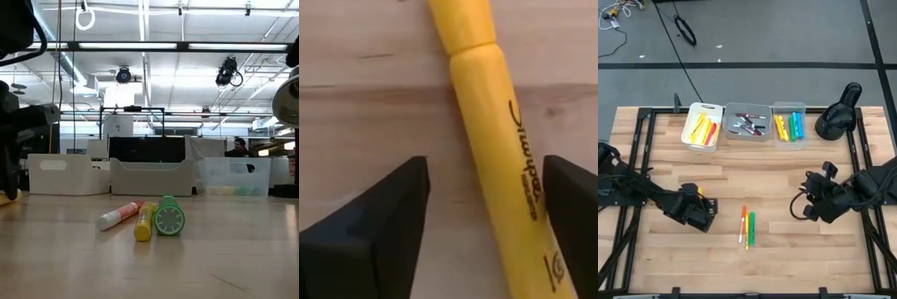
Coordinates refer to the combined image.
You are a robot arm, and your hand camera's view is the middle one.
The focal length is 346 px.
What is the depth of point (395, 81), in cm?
10.8
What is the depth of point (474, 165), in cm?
11.4
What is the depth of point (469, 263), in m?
0.11
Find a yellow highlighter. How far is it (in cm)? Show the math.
Position in the image: (498, 132)
Opposite edges: (468, 139), (521, 123)
Size in the image = √((521 - 468)² + (139 - 123)²) = 55 px
Physical size ≈ 1.6 cm
Depth = focal length · physical size / size in the image = 346 · 1.6 / 55 = 10.1 cm
